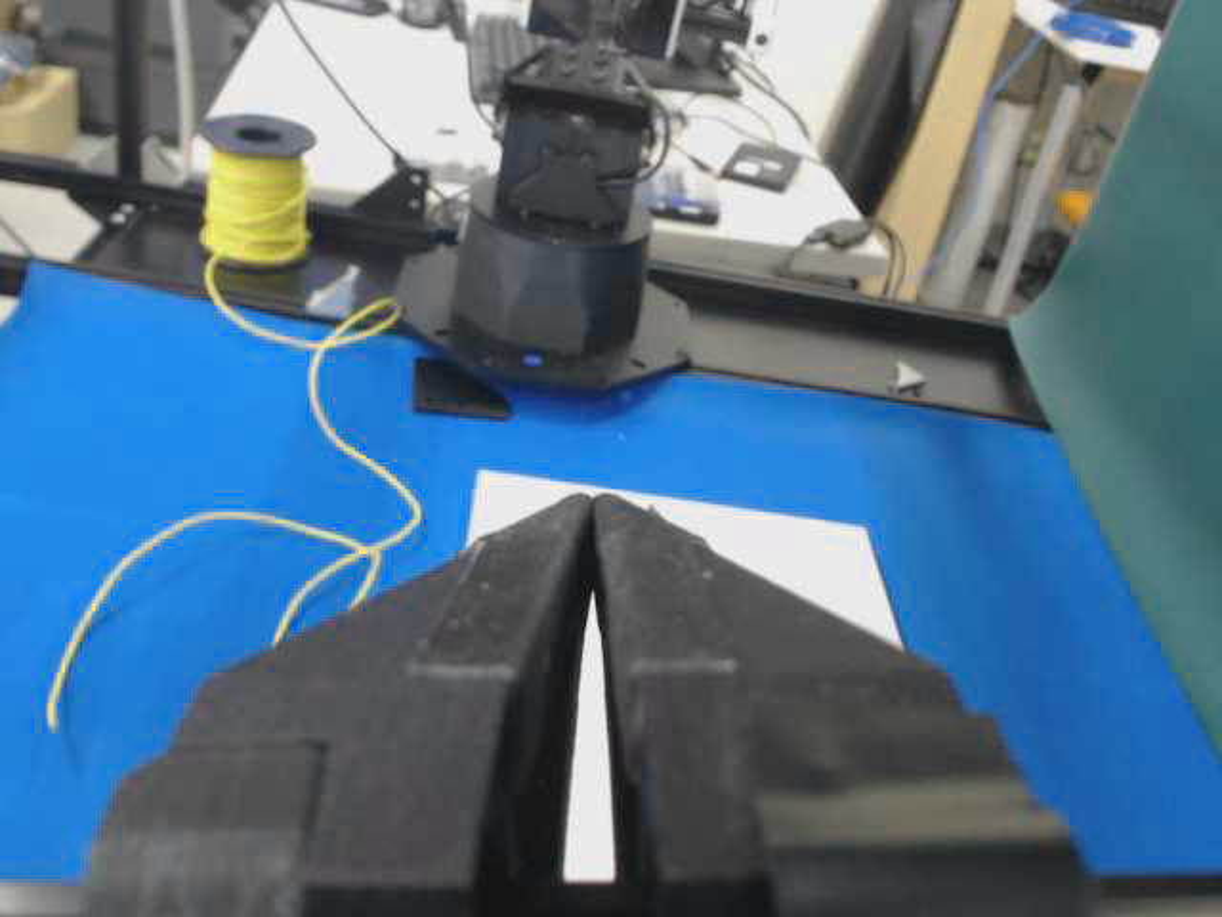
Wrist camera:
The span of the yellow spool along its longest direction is 103 mm.
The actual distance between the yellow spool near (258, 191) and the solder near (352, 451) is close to 253 mm.
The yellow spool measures 65 mm across.
